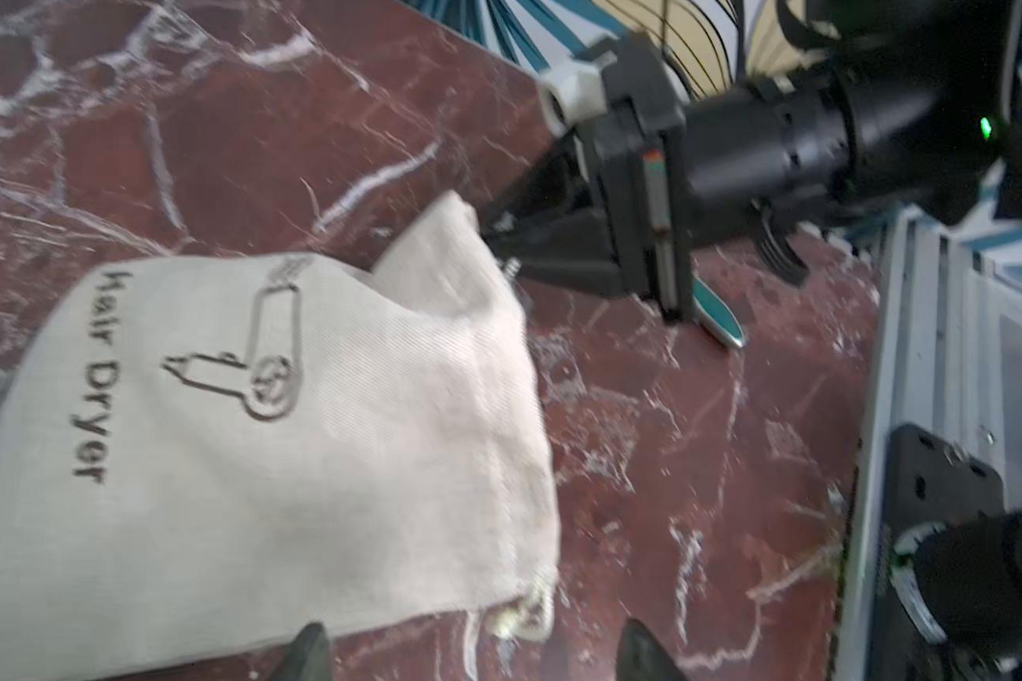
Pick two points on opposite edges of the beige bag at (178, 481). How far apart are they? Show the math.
Actual span ≈ 16.2 cm
Opposite edges: (147, 260), (204, 657)
Apparent span = √((204 - 147)² + (657 - 260)²) = 401 px
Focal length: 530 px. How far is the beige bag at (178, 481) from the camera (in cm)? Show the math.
Depth = focal length × actual span / apparent span = 530 × 16.2 / 401 = 21.4 cm
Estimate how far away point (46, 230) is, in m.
0.323
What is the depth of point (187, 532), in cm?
20.6
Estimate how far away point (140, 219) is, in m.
0.338
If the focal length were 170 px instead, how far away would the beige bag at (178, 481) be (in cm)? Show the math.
Depth = focal length × actual span / apparent span = 170 × 16.2 / 401 = 6.9 cm
